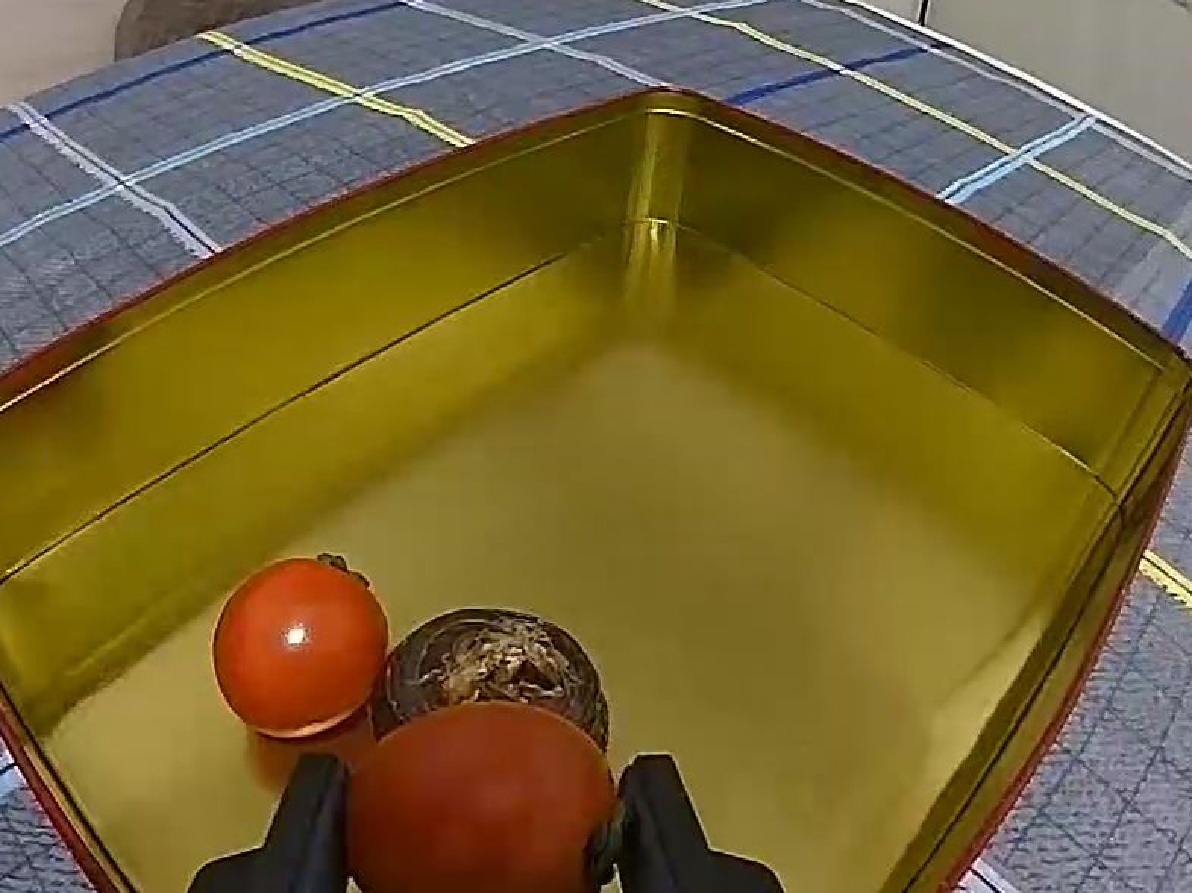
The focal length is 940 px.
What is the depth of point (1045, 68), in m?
0.754
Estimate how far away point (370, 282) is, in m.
0.221
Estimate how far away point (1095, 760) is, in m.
0.160
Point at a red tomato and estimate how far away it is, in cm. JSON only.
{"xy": [304, 637], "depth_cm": 15.1}
